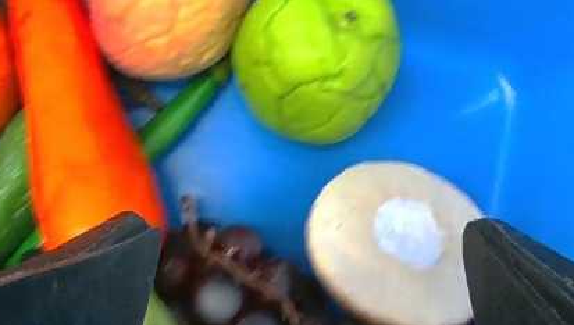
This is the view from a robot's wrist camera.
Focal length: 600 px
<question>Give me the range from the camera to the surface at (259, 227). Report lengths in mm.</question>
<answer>roughly 261 mm</answer>
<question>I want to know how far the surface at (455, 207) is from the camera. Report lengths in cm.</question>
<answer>roughly 25.0 cm</answer>
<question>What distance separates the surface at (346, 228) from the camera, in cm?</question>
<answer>roughly 23.5 cm</answer>
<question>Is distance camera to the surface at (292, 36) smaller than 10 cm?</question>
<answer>no</answer>
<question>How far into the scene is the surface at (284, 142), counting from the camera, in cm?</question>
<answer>roughly 27.0 cm</answer>
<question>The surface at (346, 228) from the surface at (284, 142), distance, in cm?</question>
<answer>roughly 5.5 cm</answer>
